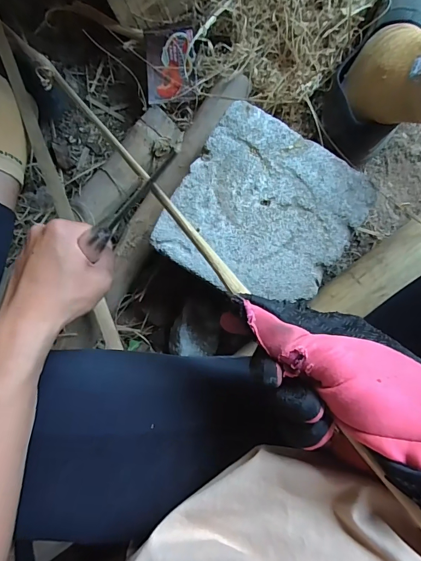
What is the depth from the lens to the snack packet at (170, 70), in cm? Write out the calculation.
Edges: (169, 28), (172, 101)
Physical span across the view ~ 9.3 cm
Apparent span = sqrt((172 - 169)**2 + (101 - 28)**2) = 73 px
Focal length ~ 370 px
Depth = focal length * physical span / apparent span = 370 * 9.3 / 73 = 47.1 cm
